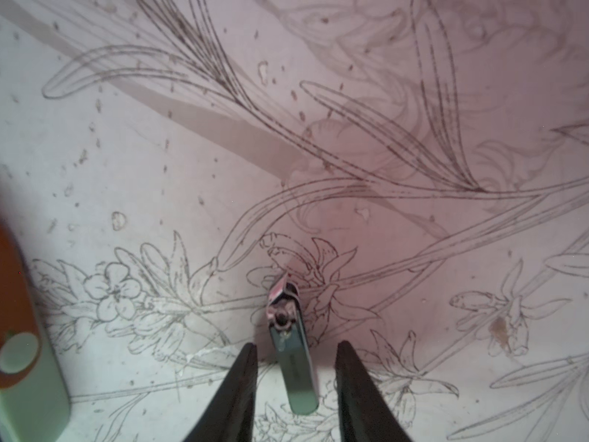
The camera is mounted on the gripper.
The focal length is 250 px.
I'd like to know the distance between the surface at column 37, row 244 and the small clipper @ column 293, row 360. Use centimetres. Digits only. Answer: 10.1
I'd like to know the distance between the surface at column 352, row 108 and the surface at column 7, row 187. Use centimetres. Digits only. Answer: 12.1
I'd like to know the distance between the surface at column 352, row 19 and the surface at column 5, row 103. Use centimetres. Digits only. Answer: 11.4
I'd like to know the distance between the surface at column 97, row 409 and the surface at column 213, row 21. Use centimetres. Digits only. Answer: 14.7
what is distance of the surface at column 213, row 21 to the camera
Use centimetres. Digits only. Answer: 7.6
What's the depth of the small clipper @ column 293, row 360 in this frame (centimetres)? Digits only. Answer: 9.1
